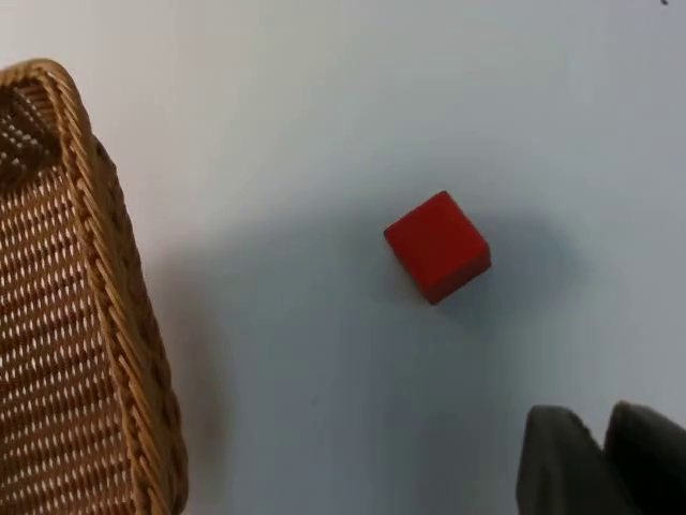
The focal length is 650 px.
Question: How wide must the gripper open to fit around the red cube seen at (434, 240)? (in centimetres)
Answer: about 5 cm

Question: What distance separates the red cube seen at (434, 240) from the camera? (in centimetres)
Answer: about 42 cm

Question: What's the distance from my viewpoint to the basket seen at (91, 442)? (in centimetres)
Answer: about 41 cm

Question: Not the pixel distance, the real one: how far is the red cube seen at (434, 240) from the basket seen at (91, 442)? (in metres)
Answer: about 0.25 m

